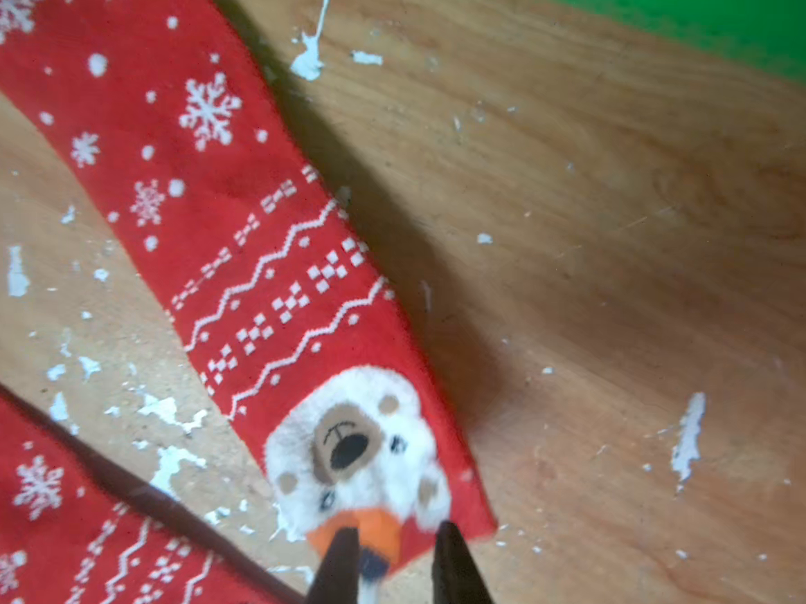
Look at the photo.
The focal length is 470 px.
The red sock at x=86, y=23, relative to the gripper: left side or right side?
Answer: Left, judging by the image.
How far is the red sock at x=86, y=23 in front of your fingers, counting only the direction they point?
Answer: Roughly 122 mm ahead of the tips.
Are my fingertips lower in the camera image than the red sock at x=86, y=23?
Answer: Yes.
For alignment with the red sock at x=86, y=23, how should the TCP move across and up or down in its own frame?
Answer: Move 112 mm to the left and 92 mm up.
